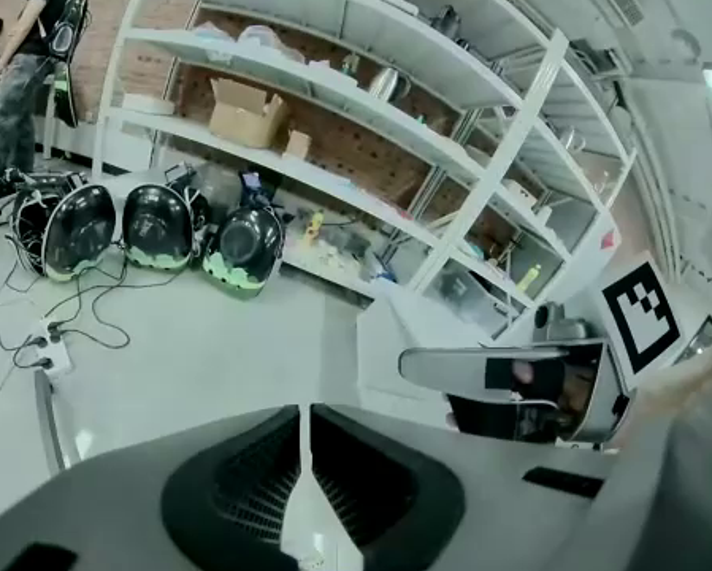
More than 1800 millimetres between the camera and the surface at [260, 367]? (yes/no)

No.

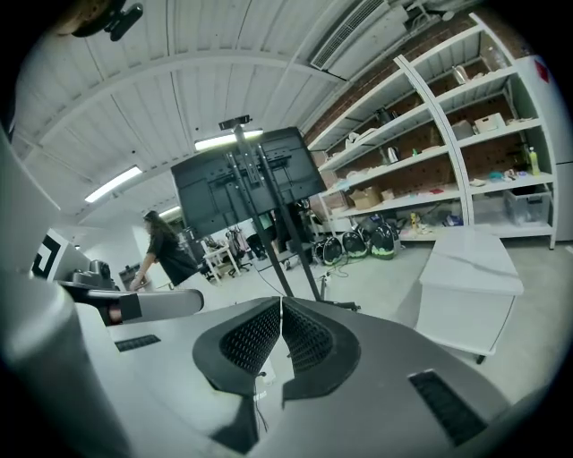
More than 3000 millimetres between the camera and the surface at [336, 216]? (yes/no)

No.

